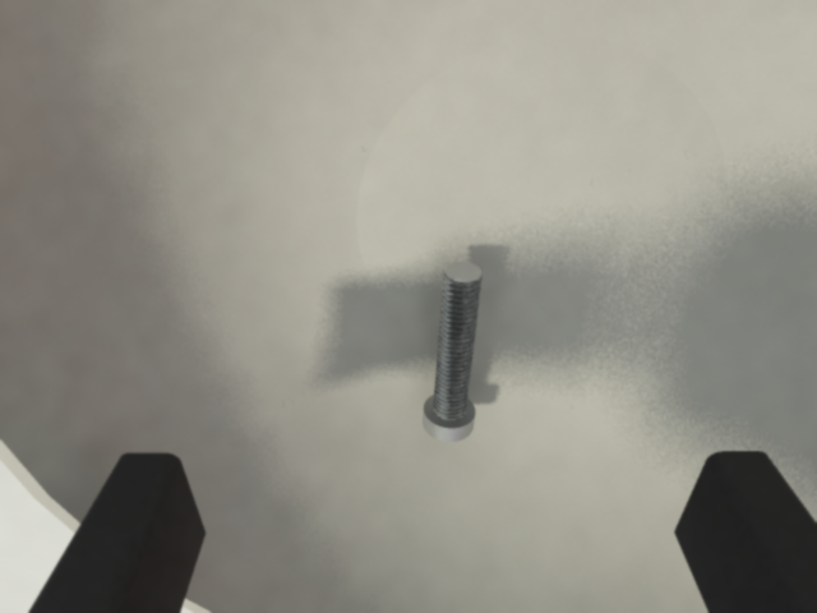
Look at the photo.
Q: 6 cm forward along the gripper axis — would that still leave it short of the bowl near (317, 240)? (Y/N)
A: N.
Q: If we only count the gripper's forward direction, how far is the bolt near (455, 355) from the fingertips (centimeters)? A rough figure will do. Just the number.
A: 3
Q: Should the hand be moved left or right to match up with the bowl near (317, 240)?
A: left
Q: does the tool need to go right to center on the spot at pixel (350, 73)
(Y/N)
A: N.
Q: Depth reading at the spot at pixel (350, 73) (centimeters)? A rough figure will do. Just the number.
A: 10
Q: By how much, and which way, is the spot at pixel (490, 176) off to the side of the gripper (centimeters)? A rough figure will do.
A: right 1
